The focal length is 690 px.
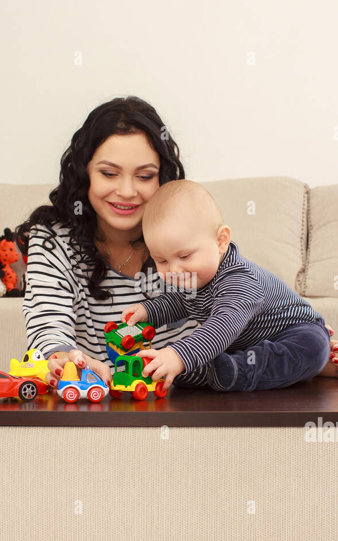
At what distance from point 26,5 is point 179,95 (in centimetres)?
74

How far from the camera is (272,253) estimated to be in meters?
2.38

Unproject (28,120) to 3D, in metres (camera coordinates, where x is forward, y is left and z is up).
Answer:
(2.92, 0.59, 0.63)

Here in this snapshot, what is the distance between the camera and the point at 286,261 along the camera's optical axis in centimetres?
238

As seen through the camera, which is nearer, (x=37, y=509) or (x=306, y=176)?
(x=37, y=509)

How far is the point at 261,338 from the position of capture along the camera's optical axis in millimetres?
1244

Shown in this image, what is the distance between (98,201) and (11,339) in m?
0.75

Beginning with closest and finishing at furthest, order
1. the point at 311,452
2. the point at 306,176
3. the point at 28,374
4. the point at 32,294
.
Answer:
the point at 311,452
the point at 28,374
the point at 32,294
the point at 306,176

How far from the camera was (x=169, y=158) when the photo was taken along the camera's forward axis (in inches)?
54.6

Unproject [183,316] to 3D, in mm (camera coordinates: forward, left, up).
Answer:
(1286, -27, -86)

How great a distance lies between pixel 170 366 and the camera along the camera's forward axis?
1028mm

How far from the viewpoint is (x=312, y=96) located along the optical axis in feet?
9.17

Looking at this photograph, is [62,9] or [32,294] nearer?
[32,294]

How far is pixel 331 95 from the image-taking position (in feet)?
9.15

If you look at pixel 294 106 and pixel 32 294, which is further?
pixel 294 106

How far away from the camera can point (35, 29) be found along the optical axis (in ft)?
9.53

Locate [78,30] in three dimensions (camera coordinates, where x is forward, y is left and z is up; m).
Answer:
(2.88, 0.37, 0.99)

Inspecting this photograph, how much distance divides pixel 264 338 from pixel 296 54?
187 cm

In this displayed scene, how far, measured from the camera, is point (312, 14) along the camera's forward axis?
9.16 ft

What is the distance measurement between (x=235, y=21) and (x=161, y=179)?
168cm

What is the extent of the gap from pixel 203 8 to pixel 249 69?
12.1 inches

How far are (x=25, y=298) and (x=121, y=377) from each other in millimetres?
375

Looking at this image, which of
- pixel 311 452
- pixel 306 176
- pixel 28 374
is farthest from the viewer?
pixel 306 176
